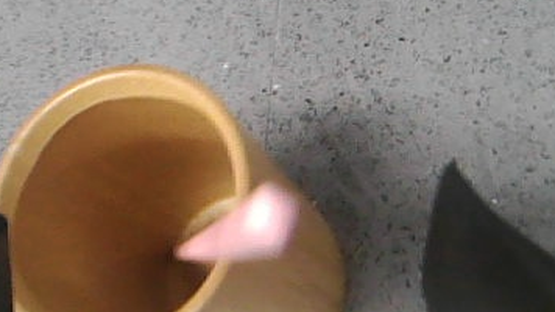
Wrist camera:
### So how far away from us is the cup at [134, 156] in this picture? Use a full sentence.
The estimated depth of the cup at [134, 156] from the camera is 26.5 centimeters.

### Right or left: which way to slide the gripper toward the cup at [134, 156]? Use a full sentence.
To bring the tool in line with the cup at [134, 156], nudge it left.

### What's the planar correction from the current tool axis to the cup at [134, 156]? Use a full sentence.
To line the gripper up with the cup at [134, 156] in its own frame, it should move 2.6 centimeters left and 5.8 centimeters down.

